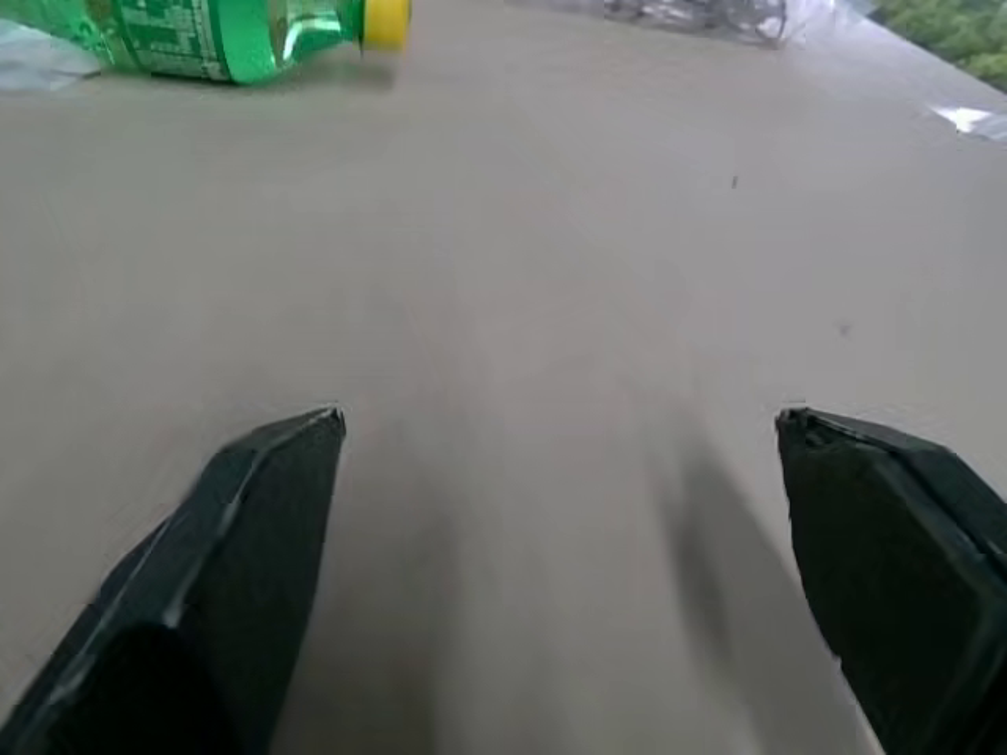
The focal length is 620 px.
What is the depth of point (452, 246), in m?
0.161
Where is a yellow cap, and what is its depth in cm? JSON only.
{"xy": [379, 35], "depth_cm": 21.0}
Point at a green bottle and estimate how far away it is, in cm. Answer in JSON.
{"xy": [222, 40], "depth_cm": 19.2}
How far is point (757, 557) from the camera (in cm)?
10.5
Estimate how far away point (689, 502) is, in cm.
11.2
